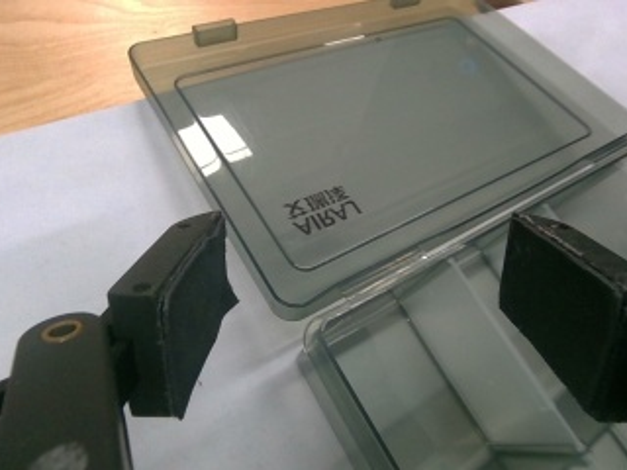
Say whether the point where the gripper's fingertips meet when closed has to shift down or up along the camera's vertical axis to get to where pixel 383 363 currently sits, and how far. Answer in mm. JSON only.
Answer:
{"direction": "down", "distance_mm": 44}

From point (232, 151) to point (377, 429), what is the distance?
0.122m

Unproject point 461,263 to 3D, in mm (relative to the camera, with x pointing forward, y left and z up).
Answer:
(180, -63, -12)

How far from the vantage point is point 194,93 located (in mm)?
191

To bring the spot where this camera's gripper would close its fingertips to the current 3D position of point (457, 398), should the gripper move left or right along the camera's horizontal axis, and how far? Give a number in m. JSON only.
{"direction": "right", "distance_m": 0.040}

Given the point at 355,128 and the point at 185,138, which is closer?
the point at 185,138

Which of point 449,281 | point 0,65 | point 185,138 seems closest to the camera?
point 449,281

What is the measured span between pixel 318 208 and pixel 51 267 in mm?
99

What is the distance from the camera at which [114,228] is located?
15.6 centimetres

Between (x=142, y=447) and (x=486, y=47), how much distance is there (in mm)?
270

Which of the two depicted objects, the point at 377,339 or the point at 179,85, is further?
the point at 179,85

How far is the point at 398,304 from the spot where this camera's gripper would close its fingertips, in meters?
0.061

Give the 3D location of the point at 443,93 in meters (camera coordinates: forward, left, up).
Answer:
(0.228, -0.071, 0.077)

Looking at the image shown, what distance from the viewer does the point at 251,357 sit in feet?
0.480

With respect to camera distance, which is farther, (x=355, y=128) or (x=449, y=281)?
(x=355, y=128)

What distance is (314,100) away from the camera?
0.206 metres

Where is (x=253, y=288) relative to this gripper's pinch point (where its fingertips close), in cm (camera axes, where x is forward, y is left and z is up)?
(4.6, 3.4, -1.8)

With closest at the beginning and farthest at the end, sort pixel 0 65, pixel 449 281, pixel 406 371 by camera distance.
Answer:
pixel 449 281 → pixel 406 371 → pixel 0 65

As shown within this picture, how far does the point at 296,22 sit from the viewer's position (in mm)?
244

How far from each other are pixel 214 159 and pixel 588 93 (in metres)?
0.234

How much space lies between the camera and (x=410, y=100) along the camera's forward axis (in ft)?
0.722

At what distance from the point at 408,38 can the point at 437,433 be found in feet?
0.677

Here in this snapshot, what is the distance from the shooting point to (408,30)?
0.246 meters

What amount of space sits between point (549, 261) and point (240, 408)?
10.4 centimetres

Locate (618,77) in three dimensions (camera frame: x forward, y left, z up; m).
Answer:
(0.274, -0.201, 0.104)

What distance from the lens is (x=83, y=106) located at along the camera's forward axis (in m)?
0.200

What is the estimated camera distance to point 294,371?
0.147 metres
